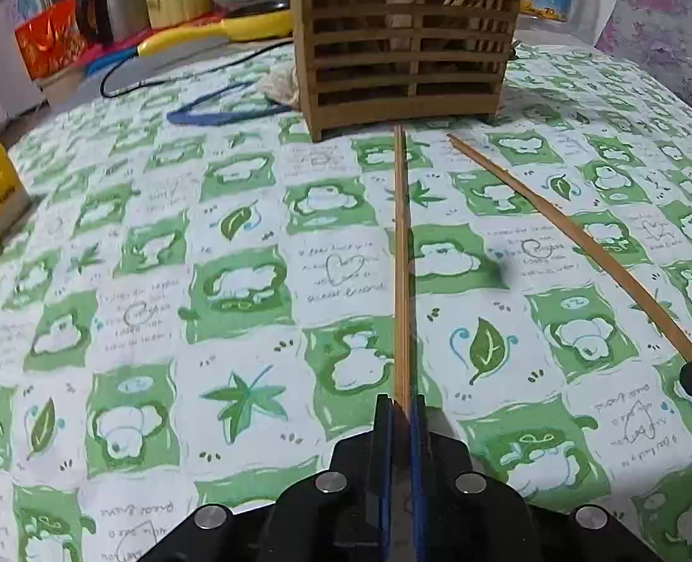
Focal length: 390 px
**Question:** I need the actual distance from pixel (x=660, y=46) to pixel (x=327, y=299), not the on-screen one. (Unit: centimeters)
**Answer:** 76.5 cm.

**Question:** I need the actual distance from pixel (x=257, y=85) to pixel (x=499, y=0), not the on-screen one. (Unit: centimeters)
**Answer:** 19.4 cm.

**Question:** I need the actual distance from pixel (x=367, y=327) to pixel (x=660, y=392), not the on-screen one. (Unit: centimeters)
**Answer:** 12.7 cm.

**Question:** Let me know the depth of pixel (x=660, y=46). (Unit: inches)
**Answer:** 17.0 in.

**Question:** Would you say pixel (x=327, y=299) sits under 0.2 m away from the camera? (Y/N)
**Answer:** Y.

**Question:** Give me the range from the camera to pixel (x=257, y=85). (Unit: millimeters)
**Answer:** 286 mm.

